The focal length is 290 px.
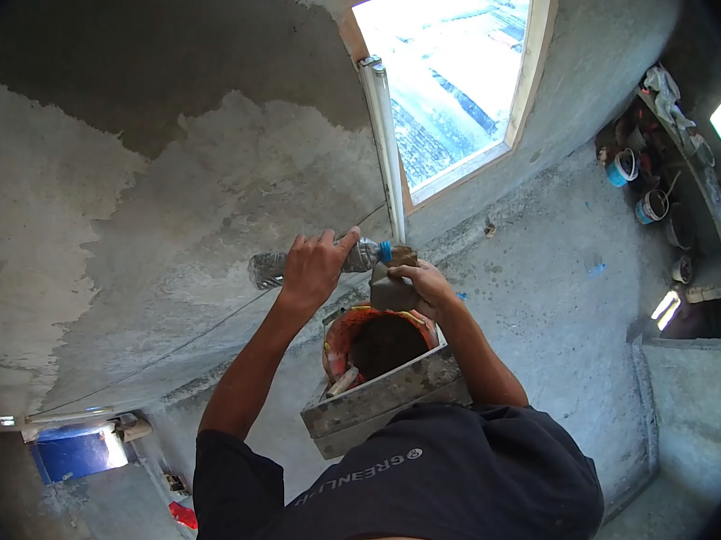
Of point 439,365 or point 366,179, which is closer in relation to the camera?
point 439,365

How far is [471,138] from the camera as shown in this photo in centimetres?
198.5

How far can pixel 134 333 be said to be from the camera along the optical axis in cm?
97.5

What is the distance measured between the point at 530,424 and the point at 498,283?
213.7cm

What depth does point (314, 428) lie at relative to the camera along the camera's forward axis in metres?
0.506

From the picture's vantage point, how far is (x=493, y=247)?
219.5cm

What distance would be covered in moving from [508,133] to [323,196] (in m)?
1.066

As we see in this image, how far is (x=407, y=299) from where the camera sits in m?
0.480

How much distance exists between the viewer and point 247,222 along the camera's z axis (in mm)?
841

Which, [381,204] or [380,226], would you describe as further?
[380,226]

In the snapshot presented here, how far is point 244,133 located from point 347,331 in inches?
21.44

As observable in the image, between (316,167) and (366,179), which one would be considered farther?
(366,179)

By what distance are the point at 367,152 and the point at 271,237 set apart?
0.453 meters

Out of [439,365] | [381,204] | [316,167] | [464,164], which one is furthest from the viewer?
[464,164]

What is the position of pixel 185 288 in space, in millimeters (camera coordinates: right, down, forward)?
(-669, 71, 946)

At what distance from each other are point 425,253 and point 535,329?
1164mm

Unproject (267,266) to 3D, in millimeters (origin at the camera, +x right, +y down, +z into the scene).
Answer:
(-144, -5, 424)

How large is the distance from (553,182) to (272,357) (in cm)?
270.5

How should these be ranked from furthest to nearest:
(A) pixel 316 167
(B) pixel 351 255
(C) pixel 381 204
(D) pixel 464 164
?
1. (D) pixel 464 164
2. (C) pixel 381 204
3. (A) pixel 316 167
4. (B) pixel 351 255

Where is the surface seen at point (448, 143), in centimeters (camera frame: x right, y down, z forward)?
(79.2, -111.8, 226.3)

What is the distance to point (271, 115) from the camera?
53.3 cm

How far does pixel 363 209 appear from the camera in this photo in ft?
3.801

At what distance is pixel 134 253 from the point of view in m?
0.623
